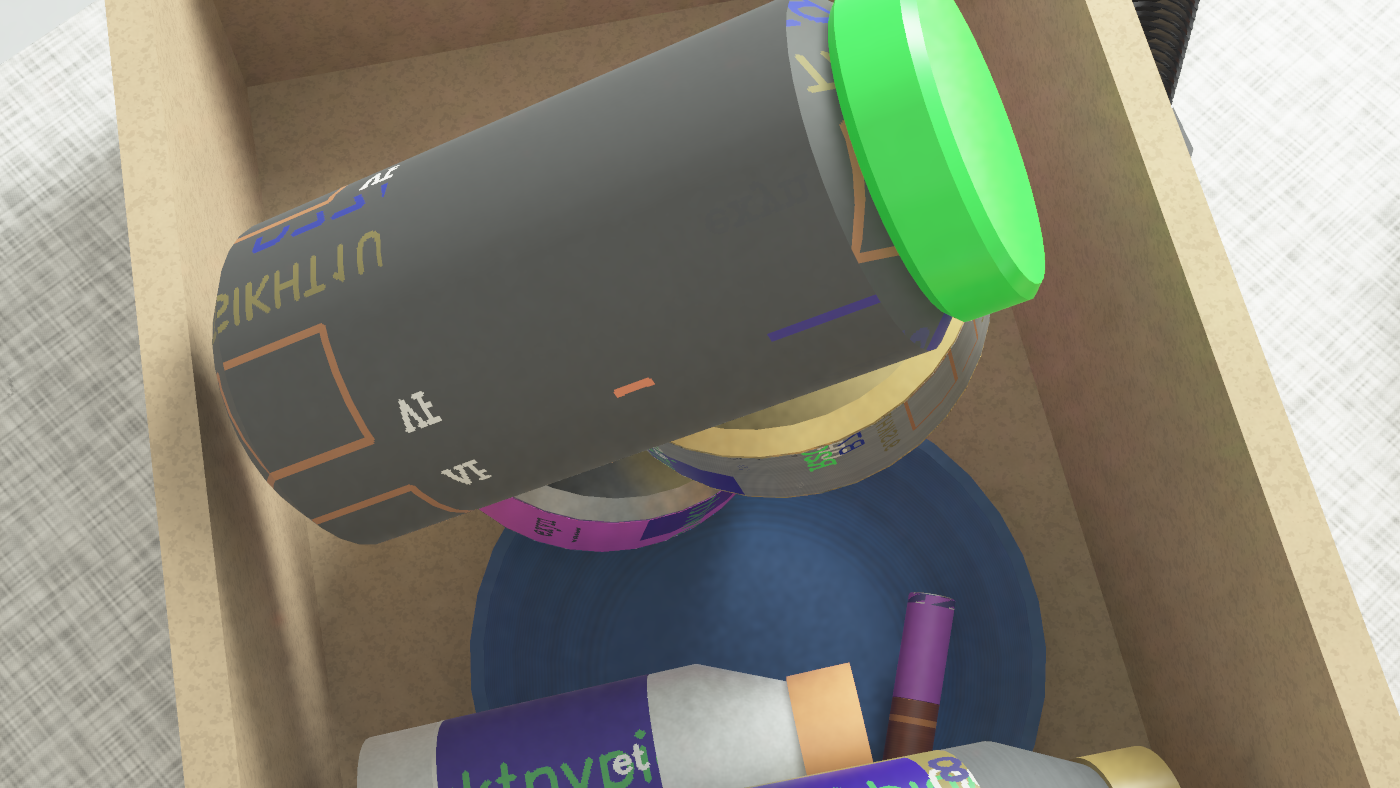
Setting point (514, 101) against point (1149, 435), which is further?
point (514, 101)

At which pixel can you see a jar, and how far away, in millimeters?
(627, 264), 296 millimeters

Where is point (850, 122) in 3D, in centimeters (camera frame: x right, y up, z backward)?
(2.3, 4.1, -28.6)

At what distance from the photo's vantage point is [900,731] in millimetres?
414

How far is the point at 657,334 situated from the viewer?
29.9cm

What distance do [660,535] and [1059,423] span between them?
0.347 ft

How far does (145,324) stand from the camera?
1.139 feet

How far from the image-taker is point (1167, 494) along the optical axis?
0.386 meters

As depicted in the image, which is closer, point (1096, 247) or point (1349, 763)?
point (1349, 763)

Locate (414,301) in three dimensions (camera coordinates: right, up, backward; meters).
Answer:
(-0.047, 0.015, -0.309)

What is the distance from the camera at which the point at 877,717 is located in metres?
0.432

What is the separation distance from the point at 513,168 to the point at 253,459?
71mm

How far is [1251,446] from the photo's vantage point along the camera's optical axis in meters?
0.337

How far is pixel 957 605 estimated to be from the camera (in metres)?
0.436

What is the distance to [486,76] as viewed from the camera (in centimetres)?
50.8

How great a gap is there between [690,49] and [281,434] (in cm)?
9.5

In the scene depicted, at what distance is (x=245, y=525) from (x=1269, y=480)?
0.630 ft

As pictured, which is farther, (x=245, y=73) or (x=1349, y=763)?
(x=245, y=73)
